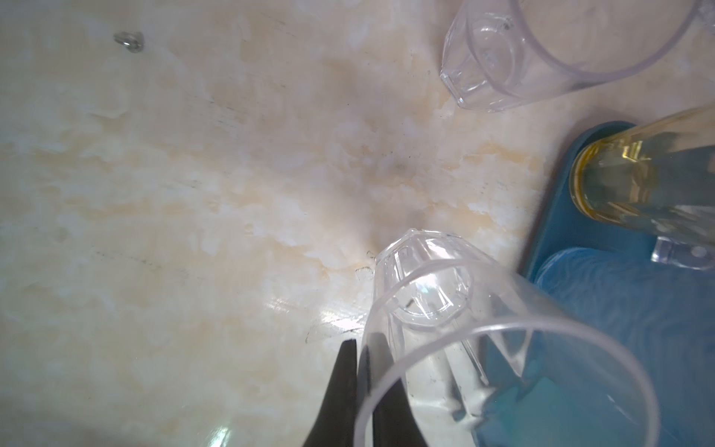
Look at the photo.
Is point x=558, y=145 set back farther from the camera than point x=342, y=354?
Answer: yes
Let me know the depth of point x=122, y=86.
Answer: 16.8 cm
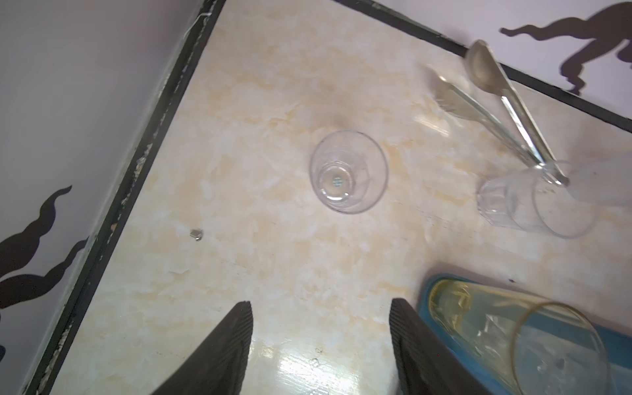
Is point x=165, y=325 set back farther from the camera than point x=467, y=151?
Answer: no
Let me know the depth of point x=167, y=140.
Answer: 29.6 cm
